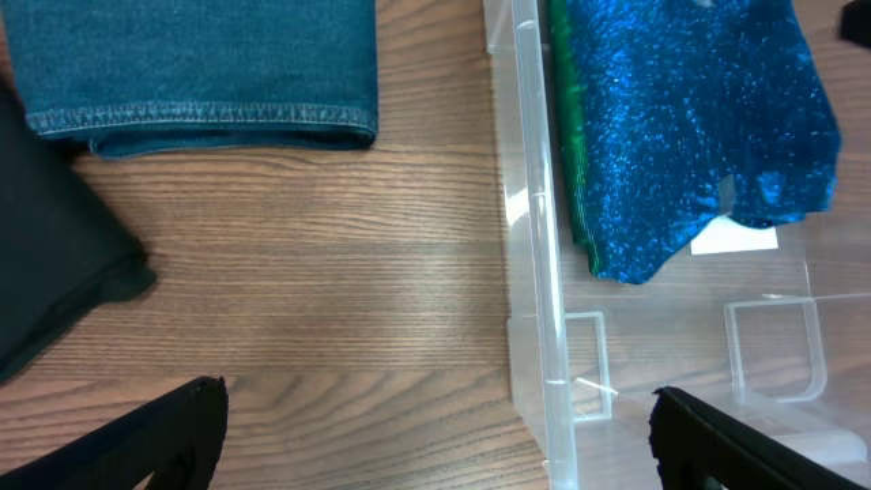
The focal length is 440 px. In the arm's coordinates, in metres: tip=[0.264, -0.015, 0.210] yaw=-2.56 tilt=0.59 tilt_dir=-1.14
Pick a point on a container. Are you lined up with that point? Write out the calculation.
Container: pixel (742, 328)
Spot straight below the gripper: (403, 333)
Offset right in the picture ≈ 0.260 m
Offset up in the picture ≈ 0.005 m
Picture right, in the arm's axes = (cos(yaw), sin(yaw)) = (cos(-2.56), sin(-2.56)) = (-0.836, -0.549)
Picture up, in the arm's axes = (-sin(yaw), cos(yaw)) = (0.549, -0.836)
Move = offset right × picture right + offset up × picture up = 0.260 × (-0.836, -0.549) + 0.005 × (0.549, -0.836) = (-0.215, -0.147) m
Target = tip + move = (0.264, -0.015) + (-0.215, -0.147) = (0.049, -0.162) m
Length of the move = √((-0.215)² + (-0.147)²) = 0.260 m
Lined up (within 0.02 m)? 0.260 ≥ 0.02, so no
